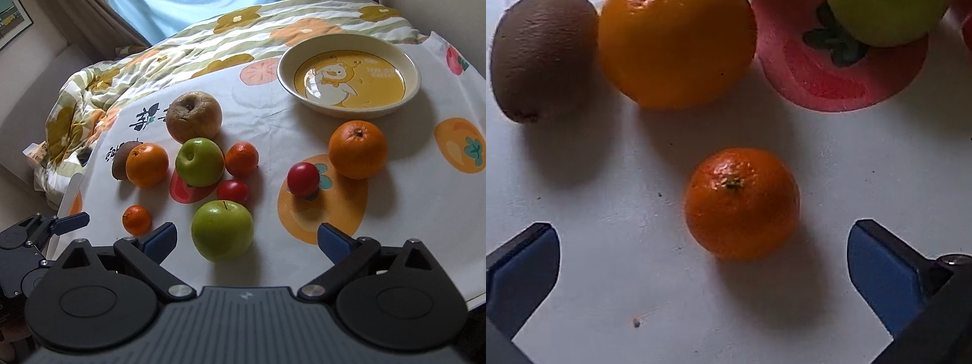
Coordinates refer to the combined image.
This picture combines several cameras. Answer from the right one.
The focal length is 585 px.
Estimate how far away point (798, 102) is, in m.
0.23
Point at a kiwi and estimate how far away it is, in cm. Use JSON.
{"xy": [544, 53], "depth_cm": 22.3}
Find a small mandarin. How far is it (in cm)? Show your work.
Pixel: (742, 201)
Edge pixels: (683, 205), (799, 205)
Apparent span = 799 − 683 = 116 px
True span ≈ 3.7 cm
Depth = focal length × true span ÷ apparent span = 585 × 3.7 ÷ 116 = 18.7 cm
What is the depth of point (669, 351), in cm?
17.6
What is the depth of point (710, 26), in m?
0.21
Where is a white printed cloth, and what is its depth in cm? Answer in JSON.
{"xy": [589, 184], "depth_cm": 22.1}
